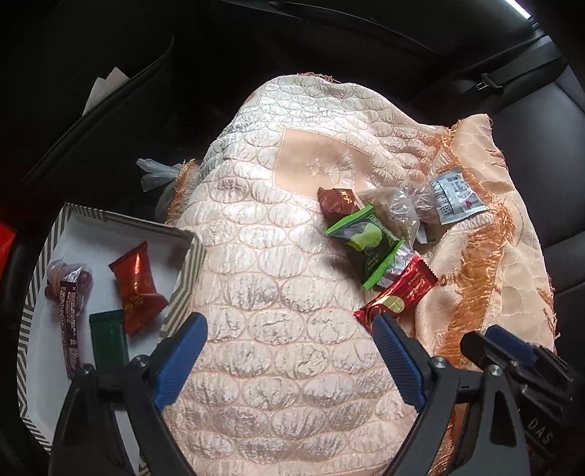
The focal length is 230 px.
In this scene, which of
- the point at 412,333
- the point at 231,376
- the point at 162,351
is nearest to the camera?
the point at 162,351

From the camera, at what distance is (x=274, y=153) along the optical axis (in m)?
0.258

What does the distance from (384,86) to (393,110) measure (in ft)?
0.626

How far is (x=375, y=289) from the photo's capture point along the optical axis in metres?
0.203

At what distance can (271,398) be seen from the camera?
0.149 metres

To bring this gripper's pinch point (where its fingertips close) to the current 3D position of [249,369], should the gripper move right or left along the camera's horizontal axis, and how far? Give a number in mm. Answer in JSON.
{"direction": "left", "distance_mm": 30}

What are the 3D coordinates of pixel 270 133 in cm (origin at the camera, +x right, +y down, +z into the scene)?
(-2.4, -15.1, 26.1)

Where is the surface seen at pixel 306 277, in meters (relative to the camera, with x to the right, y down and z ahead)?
(0.016, 0.023, 0.196)

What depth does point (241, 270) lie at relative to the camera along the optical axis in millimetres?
189

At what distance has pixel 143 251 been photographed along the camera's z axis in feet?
0.585

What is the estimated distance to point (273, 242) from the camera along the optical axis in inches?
8.18

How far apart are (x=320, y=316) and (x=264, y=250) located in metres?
0.076

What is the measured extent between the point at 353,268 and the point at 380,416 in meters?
0.148

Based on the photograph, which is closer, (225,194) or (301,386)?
(301,386)

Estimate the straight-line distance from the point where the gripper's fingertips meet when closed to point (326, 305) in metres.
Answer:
0.067

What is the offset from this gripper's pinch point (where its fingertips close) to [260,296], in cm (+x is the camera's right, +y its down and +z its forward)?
(-2.3, 0.3, 5.2)

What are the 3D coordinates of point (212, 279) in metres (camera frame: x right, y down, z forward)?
(-0.065, 0.024, 0.184)

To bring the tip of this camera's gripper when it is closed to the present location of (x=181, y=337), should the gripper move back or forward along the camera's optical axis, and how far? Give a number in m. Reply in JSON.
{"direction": "back", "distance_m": 0.045}

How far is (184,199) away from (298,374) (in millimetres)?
378

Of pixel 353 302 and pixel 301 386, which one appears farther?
pixel 353 302

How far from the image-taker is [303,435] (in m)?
0.138

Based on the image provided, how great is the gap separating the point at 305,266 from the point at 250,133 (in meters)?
0.188

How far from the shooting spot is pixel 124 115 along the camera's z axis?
0.814 ft

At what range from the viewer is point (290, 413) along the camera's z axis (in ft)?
0.476

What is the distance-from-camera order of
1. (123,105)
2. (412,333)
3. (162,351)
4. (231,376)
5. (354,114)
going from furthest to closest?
(354,114)
(123,105)
(412,333)
(231,376)
(162,351)

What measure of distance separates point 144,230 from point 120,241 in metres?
0.050

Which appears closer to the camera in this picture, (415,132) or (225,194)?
(225,194)
